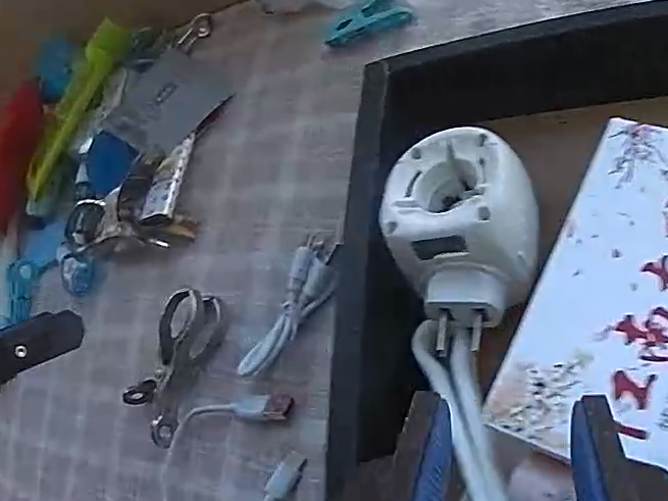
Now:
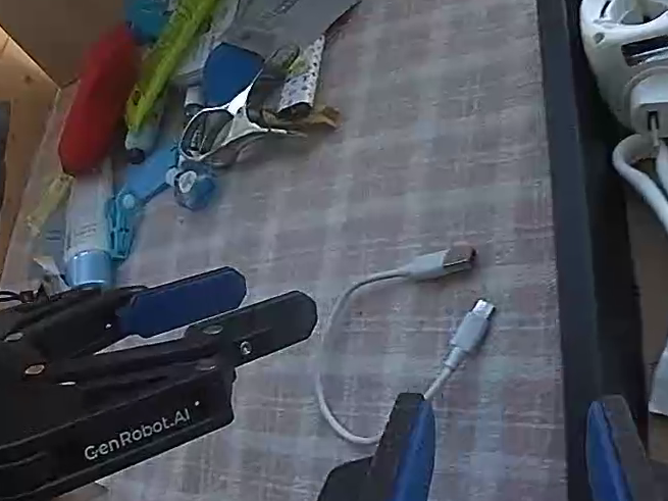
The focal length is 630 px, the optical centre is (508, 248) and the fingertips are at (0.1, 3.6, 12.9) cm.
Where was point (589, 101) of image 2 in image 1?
[384, 284]
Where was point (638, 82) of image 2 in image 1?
[433, 274]
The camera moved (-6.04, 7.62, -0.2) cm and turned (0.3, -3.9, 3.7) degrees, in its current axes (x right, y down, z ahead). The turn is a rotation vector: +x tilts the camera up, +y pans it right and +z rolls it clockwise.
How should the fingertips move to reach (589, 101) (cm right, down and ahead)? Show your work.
Same point in image 1: (384, 284)
Lens distortion: small
Without the rotation = (384, 284) rotated by (-0.3, 3.9, -3.7) degrees = (431, 293)
Parallax in y = 293 − 101 = 192 px
Pixels from centre = 293 − 248 = 45 px
Depth = (focal length × move down − pixels from centre × move ahead) / parallax = (630 × 7.62 − 45 × (-0.2)) / 192 = (4800.6 − (-9)) / 192 = 4809.6 / 192 = 25.1 cm
Right of the camera ≈ 3.3 cm
Down from the camera ≈ -6.0 cm
From the fingertips = (right, down, depth) − fingertips = (3.3, -6.0, 25.1) − (0.1, 3.6, 12.9) = (3.2, -9.6, 12.2) cm
If I closed now, would that point be between the fingertips? no
